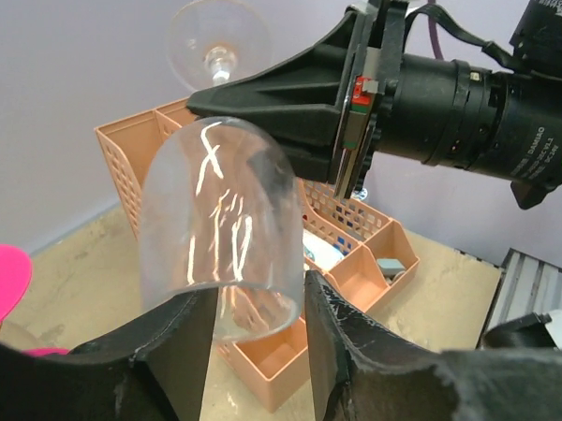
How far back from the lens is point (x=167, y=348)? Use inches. about 3.0 in
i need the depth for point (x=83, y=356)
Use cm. about 6.3 cm
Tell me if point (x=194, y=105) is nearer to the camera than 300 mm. yes
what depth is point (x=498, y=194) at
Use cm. about 60.7 cm
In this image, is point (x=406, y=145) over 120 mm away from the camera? yes
